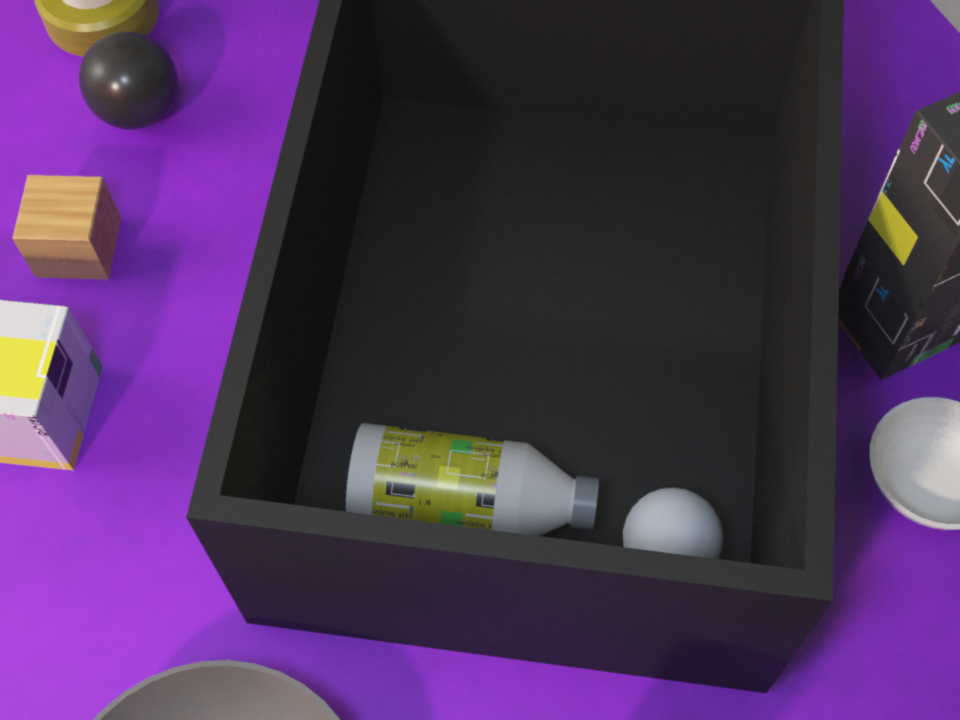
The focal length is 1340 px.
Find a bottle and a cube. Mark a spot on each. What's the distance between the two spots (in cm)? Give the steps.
Bottle: at (464, 482), depth ≈ 74.9 cm
Cube: at (67, 227), depth ≈ 84.8 cm
Difference across the image ≈ 29.5 cm
Depth difference = 84.8 - 74.9 = 9.9 cm
Distance = √(difference across the image² + depth difference²) = √(29.5² + 9.9²) = 31.1 cm
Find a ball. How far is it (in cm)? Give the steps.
Pixel: (674, 524)
Edges: (628, 514), (721, 526)
Size in pixels = √((721 - 628)² + (526 - 514)²) = 94 px
Physical size ≈ 5.2 cm
Distance = focal length · physical size / size in pixels = 1340 · 5.2 / 94 = 74.1 cm
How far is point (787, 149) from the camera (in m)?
0.839
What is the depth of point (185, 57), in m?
0.975
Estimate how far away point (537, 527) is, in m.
0.759
